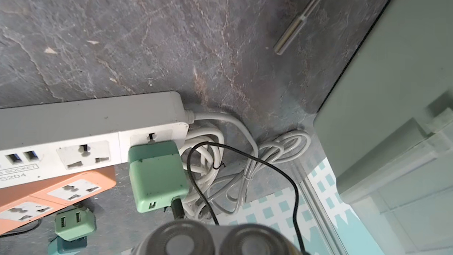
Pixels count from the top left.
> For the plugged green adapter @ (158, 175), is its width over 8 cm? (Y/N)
N.
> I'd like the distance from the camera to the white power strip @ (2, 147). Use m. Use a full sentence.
The estimated depth of the white power strip @ (2, 147) from the camera is 0.153 m.
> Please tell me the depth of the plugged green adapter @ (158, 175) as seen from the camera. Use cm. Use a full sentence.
Measured from the camera, the plugged green adapter @ (158, 175) is 19.4 cm away.
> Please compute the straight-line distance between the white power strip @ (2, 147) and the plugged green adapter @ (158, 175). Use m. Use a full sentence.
From the white power strip @ (2, 147) to the plugged green adapter @ (158, 175) it is 0.100 m.
